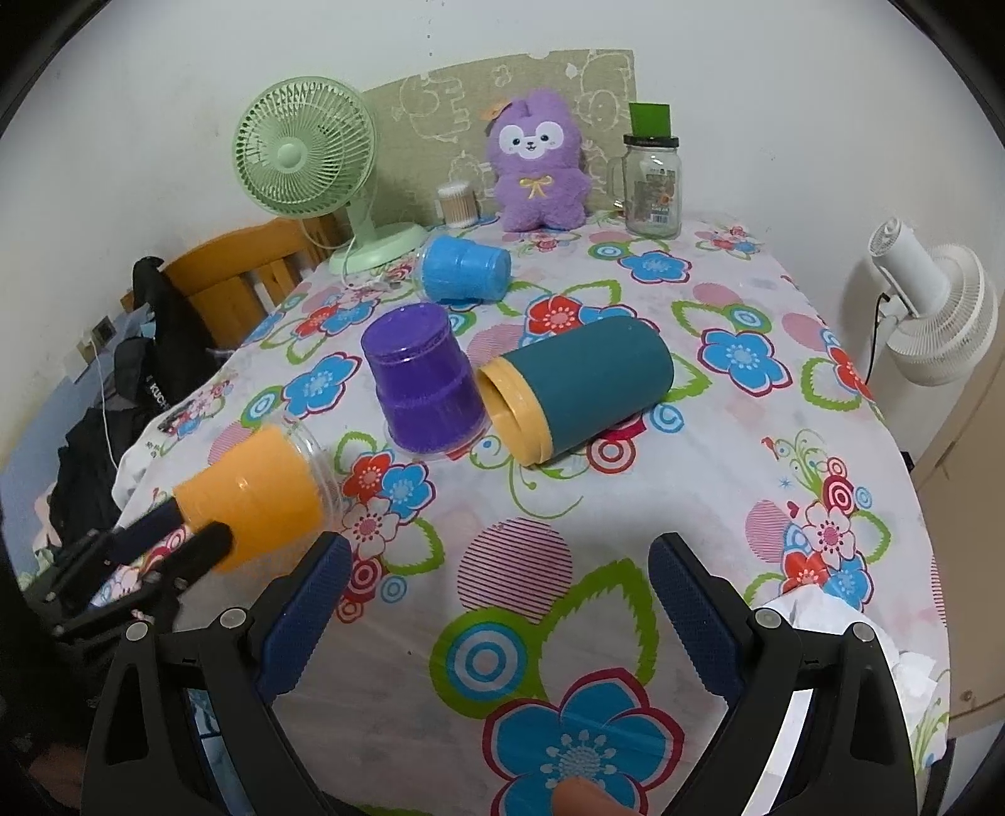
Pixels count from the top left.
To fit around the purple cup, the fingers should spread 6 centimeters.
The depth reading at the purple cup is 22 centimeters.
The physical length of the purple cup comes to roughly 9 centimeters.
